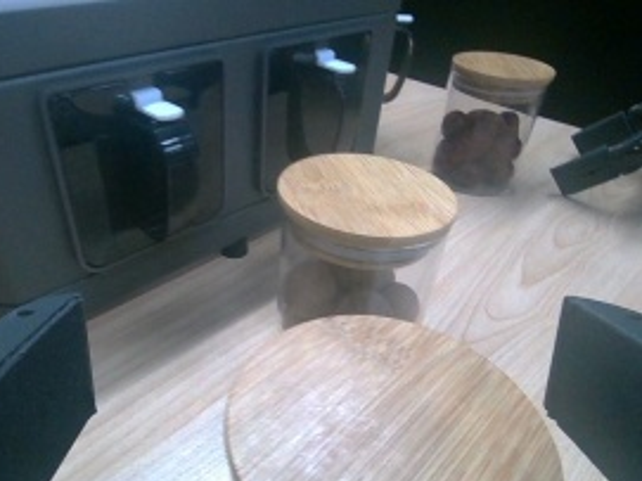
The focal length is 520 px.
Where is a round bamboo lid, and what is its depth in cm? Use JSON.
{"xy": [489, 67], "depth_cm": 31.1}
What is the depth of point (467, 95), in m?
0.312
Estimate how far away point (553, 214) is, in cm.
31.7
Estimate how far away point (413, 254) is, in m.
0.136
